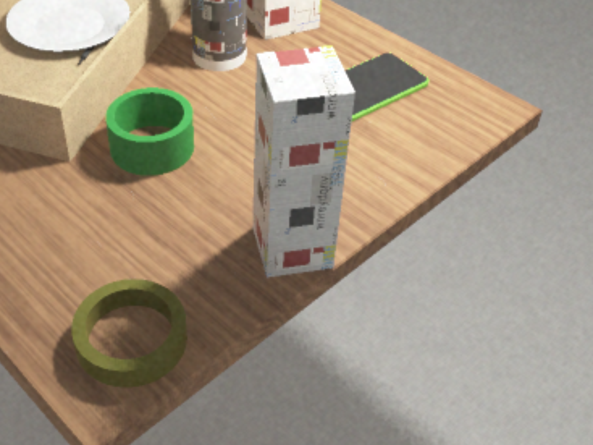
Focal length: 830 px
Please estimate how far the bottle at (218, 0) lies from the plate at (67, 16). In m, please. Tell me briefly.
roughly 0.26 m
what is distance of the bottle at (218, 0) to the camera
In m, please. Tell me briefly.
Estimated at 0.96 m.
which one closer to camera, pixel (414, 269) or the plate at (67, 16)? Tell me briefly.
I'd say the plate at (67, 16).
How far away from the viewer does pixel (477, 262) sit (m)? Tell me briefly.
About 2.06 m from the camera.
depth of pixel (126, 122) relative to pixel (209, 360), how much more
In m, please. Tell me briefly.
Looks like 0.19 m.
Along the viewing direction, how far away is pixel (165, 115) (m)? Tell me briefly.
Looks like 0.94 m.
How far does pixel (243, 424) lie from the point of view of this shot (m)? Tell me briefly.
About 1.72 m.
